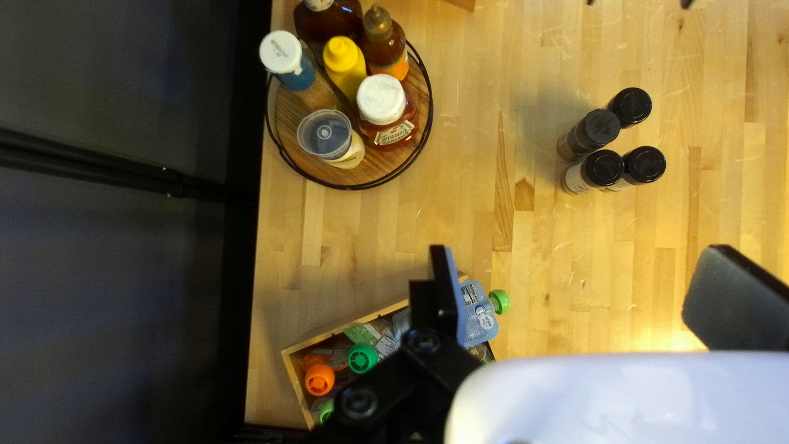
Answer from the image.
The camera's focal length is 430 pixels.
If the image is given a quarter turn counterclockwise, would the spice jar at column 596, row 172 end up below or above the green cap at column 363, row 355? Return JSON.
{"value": "above"}
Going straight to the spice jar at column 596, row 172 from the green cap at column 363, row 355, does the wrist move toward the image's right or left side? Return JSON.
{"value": "right"}
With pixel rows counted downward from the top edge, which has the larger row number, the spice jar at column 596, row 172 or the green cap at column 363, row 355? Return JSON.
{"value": "the green cap"}
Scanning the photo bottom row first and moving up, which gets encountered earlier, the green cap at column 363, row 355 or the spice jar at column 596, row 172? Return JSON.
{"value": "the green cap"}
